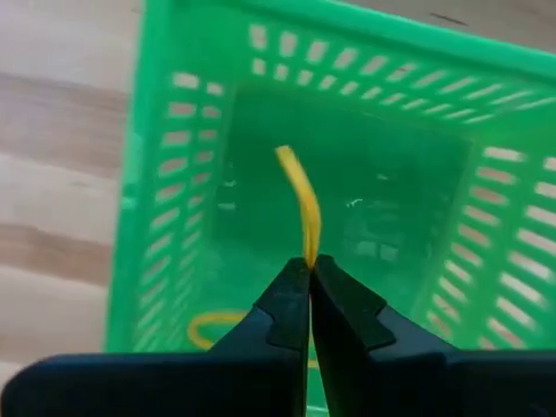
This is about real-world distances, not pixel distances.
How much is the distance from the spot at pixel 417,45 to the spot at pixel 518,375? 6.4 cm
Estimate the distance that separates the spot at pixel 458,358 and the spot at pixel 55,202. 14.5 cm
How far back from the lens is the spot at pixel 417,172? 13.5 cm
Find the depth of the spot at pixel 313,172. 13.5 cm
Please tell me whether the spot at pixel 417,45 or the spot at pixel 458,358 is farther from the camera. the spot at pixel 417,45
How far does the spot at pixel 156,132 lie from the point of view of this shot? 8.3 cm
From where the camera stands, is the spot at pixel 518,375 or the spot at pixel 55,202 closer? the spot at pixel 518,375
